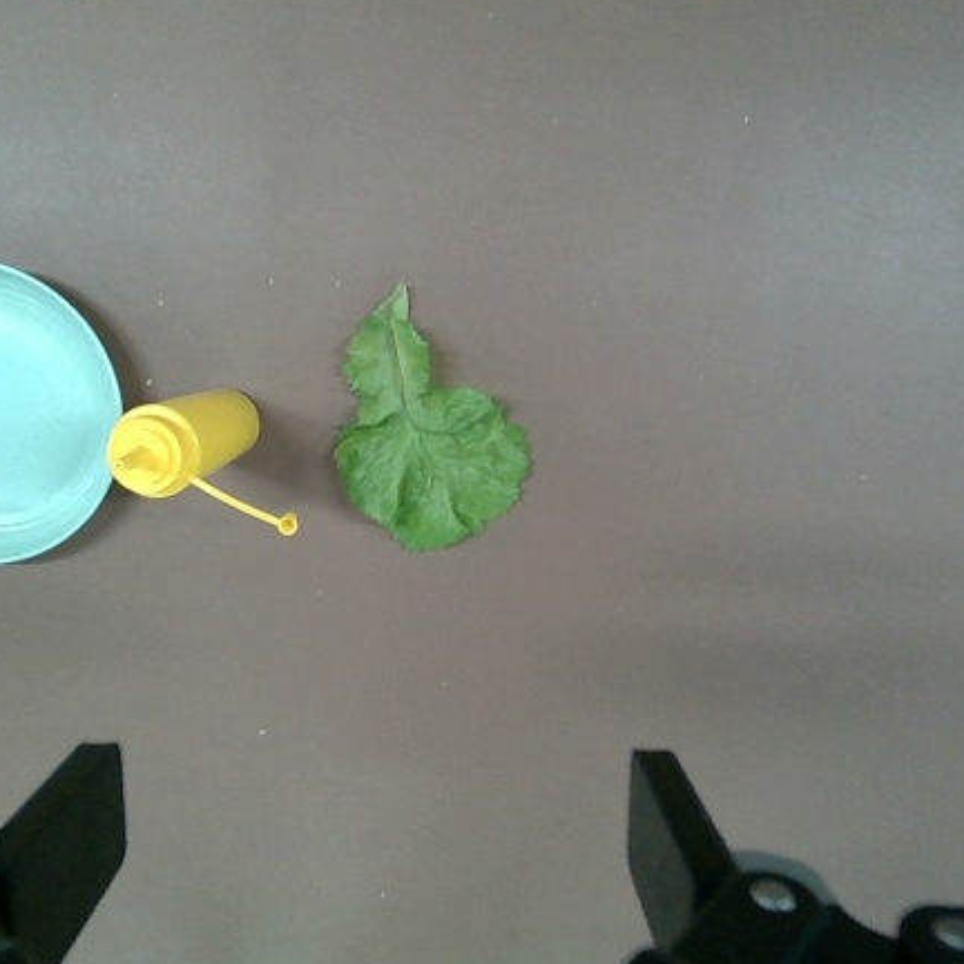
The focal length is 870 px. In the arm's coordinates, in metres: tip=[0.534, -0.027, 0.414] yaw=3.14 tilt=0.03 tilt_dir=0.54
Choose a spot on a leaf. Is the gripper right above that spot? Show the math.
Leaf: pixel (431, 460)
Where the gripper would land: (434, 464)
Offset right in the image ≈ -0.001 m
Offset up in the image ≈ 0.002 m
Image right, in the arm's axes = (cos(yaw), sin(yaw)) = (cos(3.14), sin(3.14)) = (-1.000, 0.002)
Image up, in the arm's axes = (-sin(yaw), cos(yaw)) = (-0.002, -1.000)
Move = offset right × image right + offset up × image up = -0.001 × (-1.000, 0.002) + 0.002 × (-0.002, -1.000) = (0.001, -0.002) m
New position = tip + move = (0.534, -0.027) + (0.001, -0.002) = (0.535, -0.029) m
Length of the move = √(0.001² + (-0.002)²) = 0.002 m
Lined up (within 0.02 m)? 0.002 < 0.02, so yes
